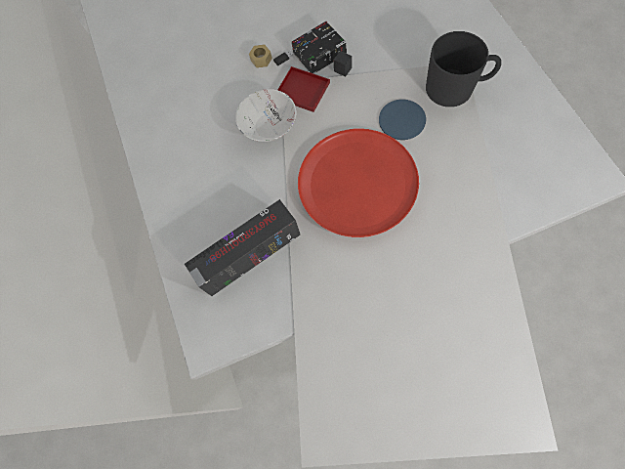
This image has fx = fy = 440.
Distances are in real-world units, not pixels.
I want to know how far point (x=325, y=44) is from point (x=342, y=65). around 6.1 cm
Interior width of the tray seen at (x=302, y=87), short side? around 7.1 cm
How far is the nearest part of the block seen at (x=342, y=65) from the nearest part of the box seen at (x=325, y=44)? around 1.2 cm
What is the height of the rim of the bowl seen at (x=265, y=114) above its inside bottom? around 3.5 cm
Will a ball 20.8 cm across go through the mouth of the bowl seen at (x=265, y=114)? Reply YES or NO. NO
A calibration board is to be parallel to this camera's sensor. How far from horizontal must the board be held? around 21 deg
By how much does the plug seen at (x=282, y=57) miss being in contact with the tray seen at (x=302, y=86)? around 2.6 cm
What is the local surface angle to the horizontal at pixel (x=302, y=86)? around 0 deg
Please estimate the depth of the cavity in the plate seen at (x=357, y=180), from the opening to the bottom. around 1.3 cm
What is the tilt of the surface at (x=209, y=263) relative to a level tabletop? around 0 deg
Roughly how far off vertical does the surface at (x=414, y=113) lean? around 90 deg
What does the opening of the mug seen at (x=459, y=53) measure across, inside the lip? around 9.1 cm
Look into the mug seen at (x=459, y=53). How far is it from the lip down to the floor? around 8.8 cm
